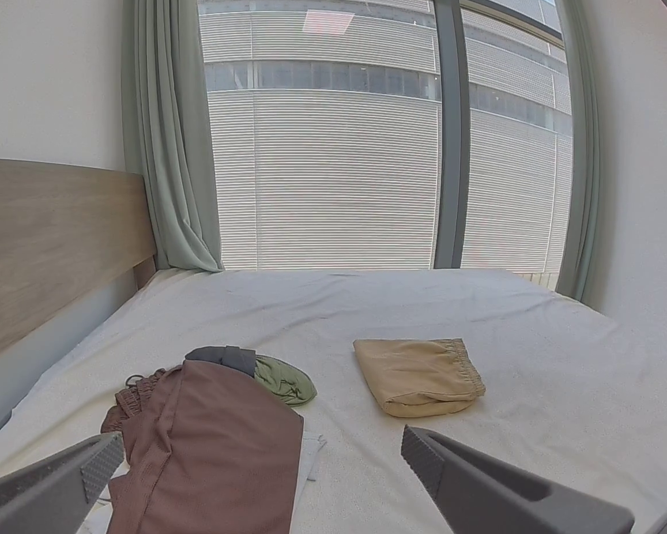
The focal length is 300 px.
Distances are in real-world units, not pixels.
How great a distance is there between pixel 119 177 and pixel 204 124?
45.7 cm

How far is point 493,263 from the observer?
6.164 ft

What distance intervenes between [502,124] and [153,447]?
7.286 feet

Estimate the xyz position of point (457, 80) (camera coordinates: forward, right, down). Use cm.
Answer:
(151.3, 72.8, -101.7)

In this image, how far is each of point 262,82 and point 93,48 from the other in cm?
82.5

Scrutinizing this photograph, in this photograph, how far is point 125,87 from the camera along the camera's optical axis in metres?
1.023

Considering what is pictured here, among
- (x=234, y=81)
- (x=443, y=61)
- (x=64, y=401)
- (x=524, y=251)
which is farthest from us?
(x=524, y=251)

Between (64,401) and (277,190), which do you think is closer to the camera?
(64,401)

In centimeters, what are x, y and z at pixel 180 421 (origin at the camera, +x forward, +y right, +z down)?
(34.9, -20.7, 22.0)

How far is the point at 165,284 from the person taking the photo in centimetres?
107.0

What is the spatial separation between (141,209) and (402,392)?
1246mm

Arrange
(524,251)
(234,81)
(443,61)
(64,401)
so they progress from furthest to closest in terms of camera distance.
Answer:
(524,251), (443,61), (234,81), (64,401)

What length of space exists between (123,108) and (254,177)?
72.4cm

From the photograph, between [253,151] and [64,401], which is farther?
[253,151]

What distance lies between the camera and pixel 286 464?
358 mm

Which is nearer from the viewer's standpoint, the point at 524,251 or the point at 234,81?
the point at 234,81

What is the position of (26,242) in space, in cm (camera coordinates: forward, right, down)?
(43.7, -66.7, -6.9)

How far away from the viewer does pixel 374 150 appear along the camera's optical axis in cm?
162.1

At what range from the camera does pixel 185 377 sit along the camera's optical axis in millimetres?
452

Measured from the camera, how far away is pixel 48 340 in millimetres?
494

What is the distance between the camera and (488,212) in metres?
1.799

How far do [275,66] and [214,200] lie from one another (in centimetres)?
79.2

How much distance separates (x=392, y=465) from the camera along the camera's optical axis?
0.404 metres
